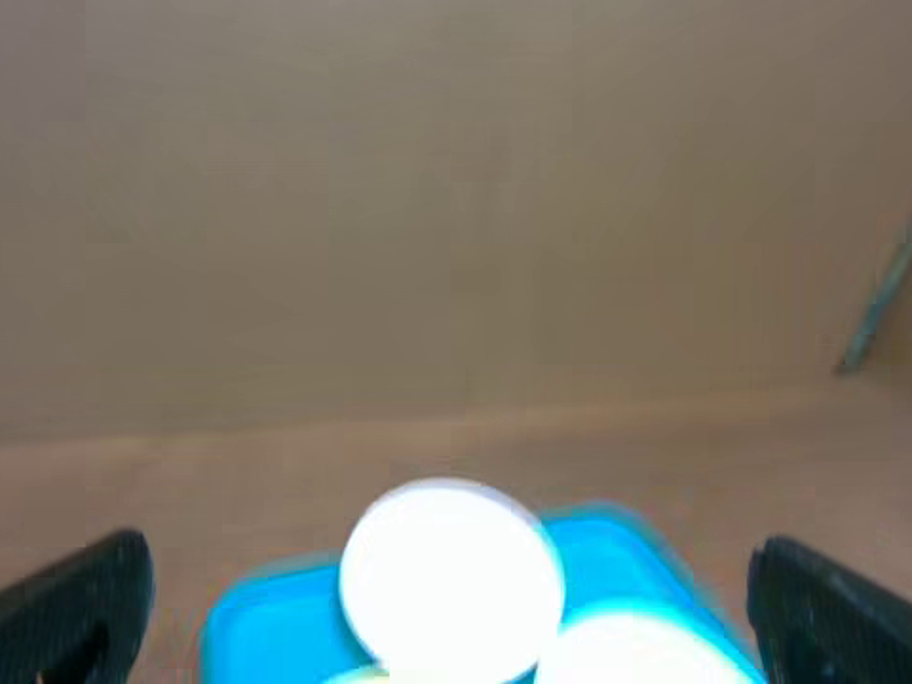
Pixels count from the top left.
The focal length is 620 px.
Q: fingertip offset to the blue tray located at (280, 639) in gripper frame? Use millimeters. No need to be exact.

Left by 133mm, down by 343mm, forward by 256mm.

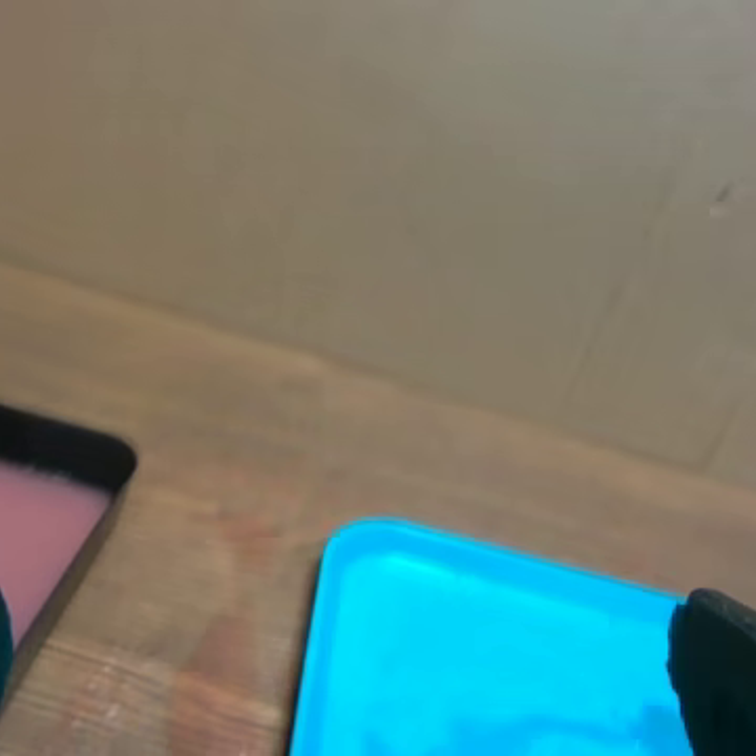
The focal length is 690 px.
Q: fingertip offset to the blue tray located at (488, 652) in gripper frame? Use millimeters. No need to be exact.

Right by 78mm, down by 217mm, forward by 191mm.

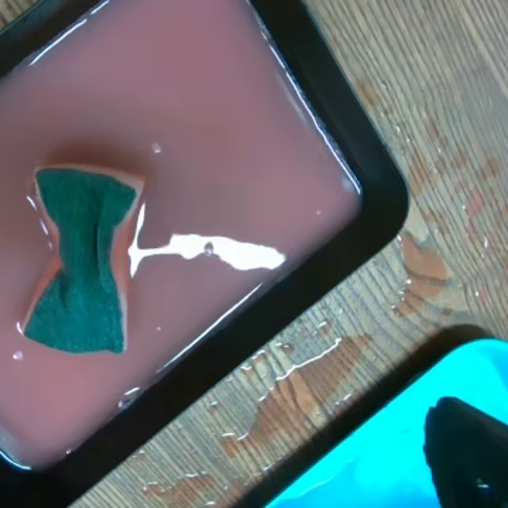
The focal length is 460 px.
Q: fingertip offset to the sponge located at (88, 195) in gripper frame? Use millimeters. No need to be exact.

Left by 53mm, up by 5mm, forward by 130mm.

